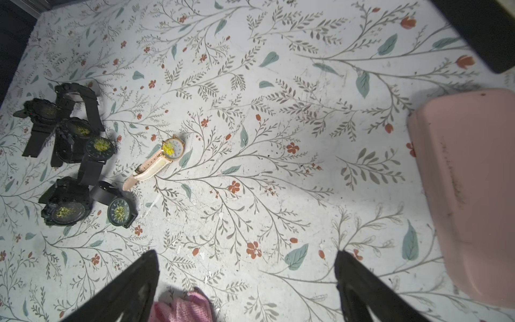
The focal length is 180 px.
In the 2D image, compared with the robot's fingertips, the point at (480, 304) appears lower.
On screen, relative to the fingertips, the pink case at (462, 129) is higher.
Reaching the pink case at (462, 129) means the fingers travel 19 cm to the right, 4 cm up and 9 cm forward.
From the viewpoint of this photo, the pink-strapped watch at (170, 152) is 27 cm away.
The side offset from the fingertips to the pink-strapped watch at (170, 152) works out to 12 cm to the left.
